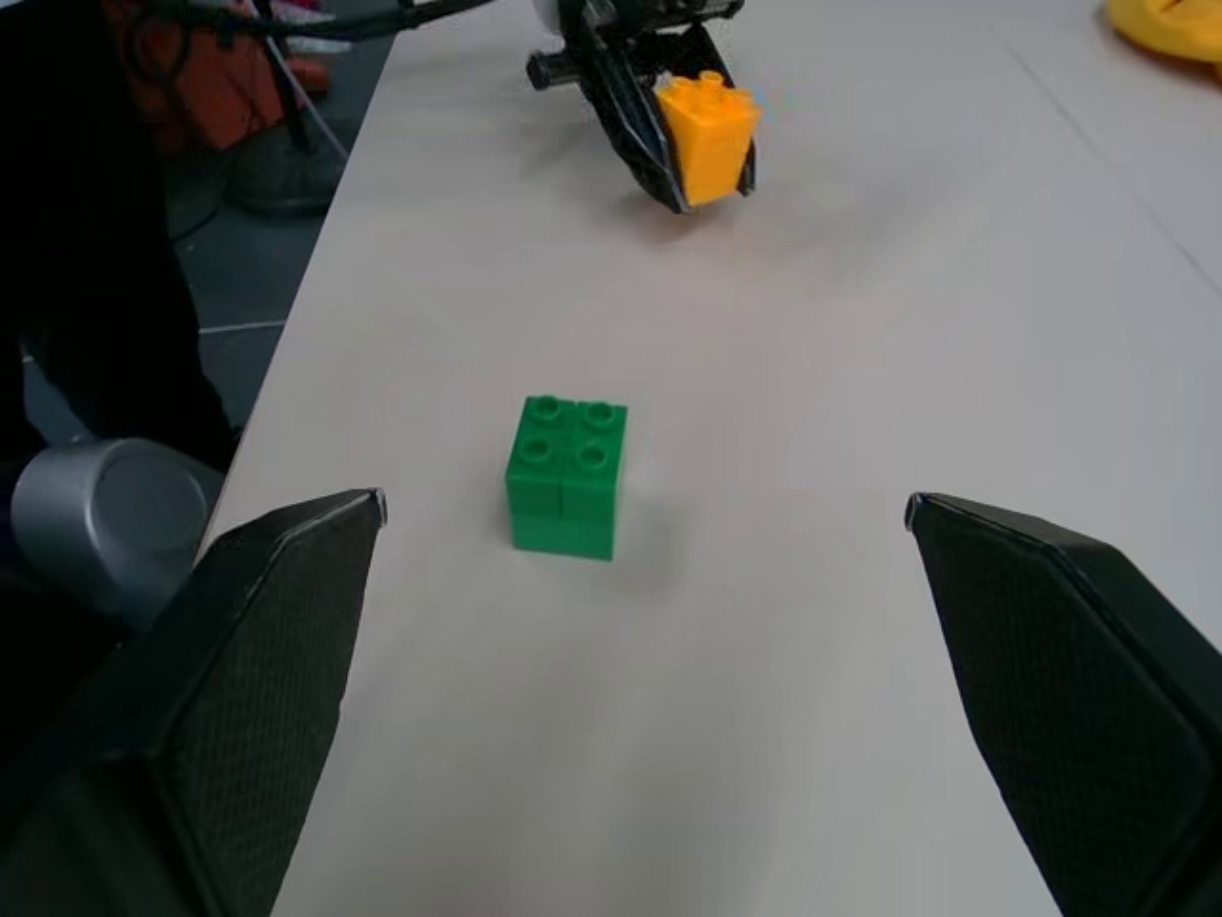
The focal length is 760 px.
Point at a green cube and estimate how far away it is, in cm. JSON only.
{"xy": [566, 472], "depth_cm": 19.4}
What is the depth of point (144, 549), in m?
0.362
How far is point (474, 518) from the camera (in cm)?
22.8
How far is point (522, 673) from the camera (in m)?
0.197
